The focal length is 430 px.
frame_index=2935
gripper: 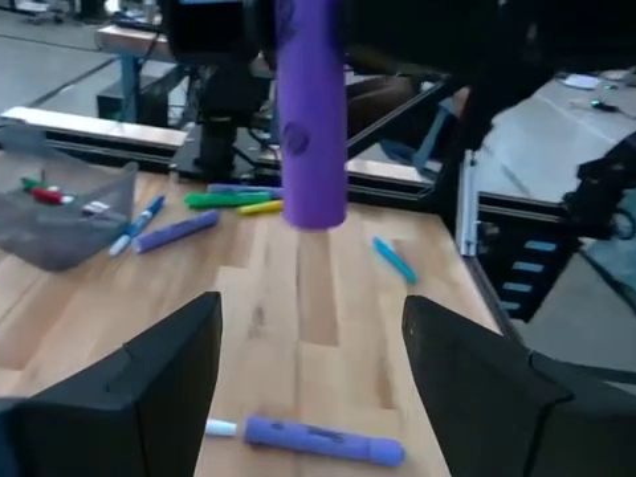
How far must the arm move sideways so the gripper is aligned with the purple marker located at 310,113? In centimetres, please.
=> Around 0.3 centimeters left.
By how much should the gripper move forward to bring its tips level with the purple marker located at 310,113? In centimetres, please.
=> The purple marker located at 310,113 is 1.3 centimeters ahead.
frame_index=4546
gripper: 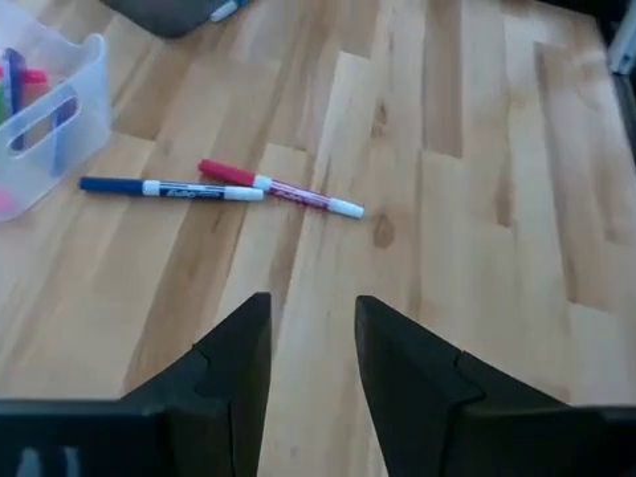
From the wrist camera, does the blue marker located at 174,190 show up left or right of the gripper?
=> From what I can see, left.
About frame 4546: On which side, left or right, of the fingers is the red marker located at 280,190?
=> Hmm, left.
